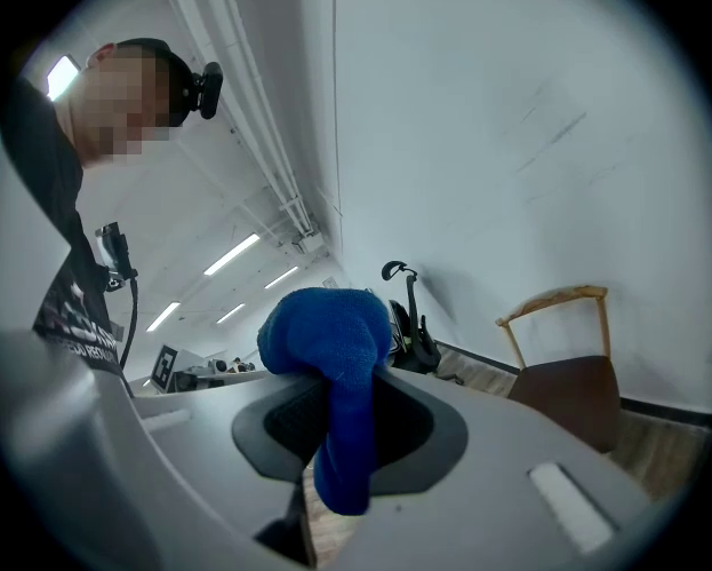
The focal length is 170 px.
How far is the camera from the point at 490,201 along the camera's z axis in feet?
1.671

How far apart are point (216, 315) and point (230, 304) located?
59.9 cm

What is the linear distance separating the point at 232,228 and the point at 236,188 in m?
0.856

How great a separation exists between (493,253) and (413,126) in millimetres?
664

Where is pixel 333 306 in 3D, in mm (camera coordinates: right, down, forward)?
(-12, 11, 92)

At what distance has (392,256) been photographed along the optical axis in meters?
1.659

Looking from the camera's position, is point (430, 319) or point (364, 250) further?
point (364, 250)

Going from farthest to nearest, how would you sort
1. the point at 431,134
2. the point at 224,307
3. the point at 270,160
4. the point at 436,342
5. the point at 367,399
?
the point at 224,307
the point at 436,342
the point at 270,160
the point at 431,134
the point at 367,399

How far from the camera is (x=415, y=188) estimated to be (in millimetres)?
835

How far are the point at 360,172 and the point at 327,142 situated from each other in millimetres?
500

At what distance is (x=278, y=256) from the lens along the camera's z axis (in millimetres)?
4267

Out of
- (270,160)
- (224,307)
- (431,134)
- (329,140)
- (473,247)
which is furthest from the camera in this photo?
(224,307)

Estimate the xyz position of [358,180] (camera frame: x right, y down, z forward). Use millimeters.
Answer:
(19, -868, 1281)

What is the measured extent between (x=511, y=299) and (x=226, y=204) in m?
3.472

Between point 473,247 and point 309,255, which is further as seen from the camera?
point 309,255

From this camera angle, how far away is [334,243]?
3.715m

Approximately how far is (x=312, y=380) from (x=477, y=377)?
1.544 meters

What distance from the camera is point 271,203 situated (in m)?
2.699

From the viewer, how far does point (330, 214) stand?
261.2 centimetres

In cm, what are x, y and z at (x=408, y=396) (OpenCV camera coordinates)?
(2.4, 5.1, 6.9)

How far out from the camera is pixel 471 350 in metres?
1.270

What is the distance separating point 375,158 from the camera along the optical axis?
930mm

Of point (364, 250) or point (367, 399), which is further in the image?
point (364, 250)
